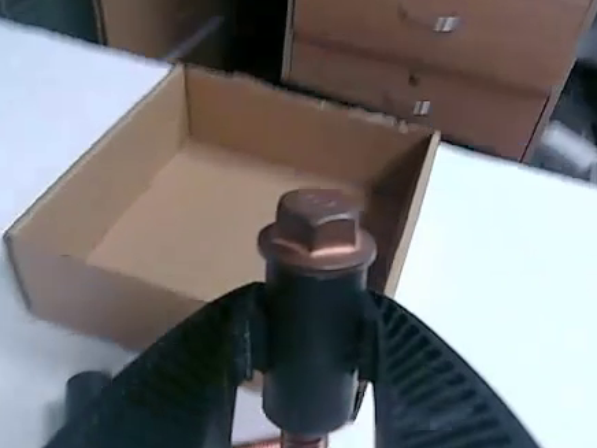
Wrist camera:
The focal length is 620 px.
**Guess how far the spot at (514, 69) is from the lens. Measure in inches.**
42.9 in

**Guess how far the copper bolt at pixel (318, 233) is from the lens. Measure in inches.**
4.6 in

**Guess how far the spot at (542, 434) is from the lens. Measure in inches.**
10.3 in

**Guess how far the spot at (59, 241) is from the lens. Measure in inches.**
11.3 in

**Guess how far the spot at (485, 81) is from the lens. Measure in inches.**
44.5 in

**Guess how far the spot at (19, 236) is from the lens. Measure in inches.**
10.0 in

